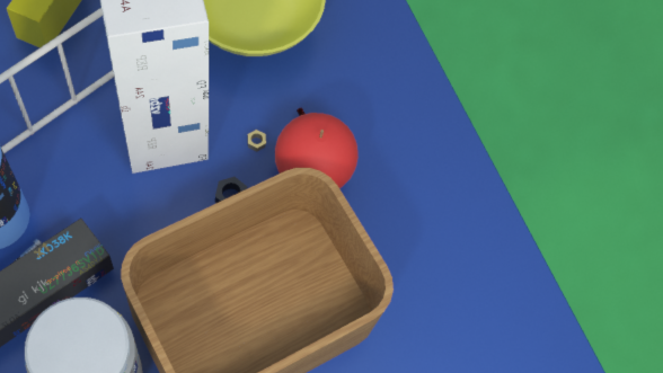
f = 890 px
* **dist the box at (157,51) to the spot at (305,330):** 26.7cm
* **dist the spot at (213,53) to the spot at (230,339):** 27.8cm
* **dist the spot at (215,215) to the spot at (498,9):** 147.7cm
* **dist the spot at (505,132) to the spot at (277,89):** 114.8cm
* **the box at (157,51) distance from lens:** 61.3cm
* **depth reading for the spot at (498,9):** 203.1cm
